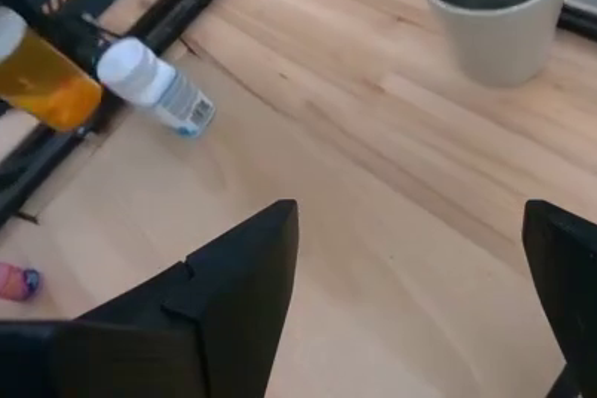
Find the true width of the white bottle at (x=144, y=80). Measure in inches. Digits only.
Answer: 1.4
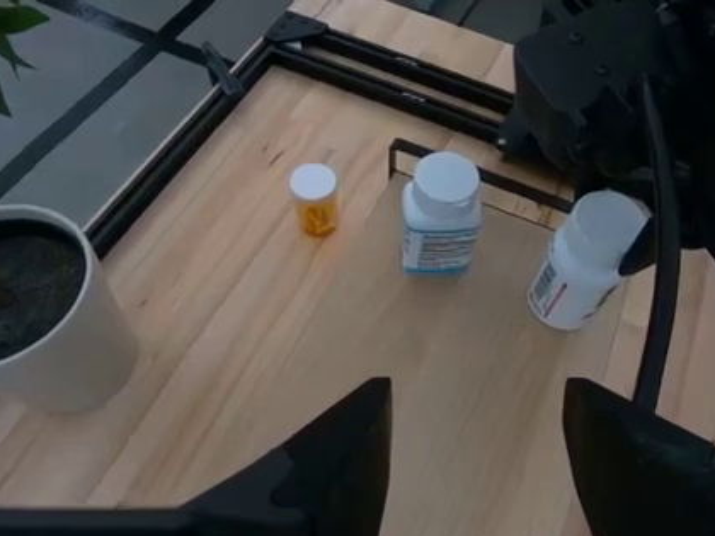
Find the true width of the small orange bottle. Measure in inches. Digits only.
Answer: 1.6
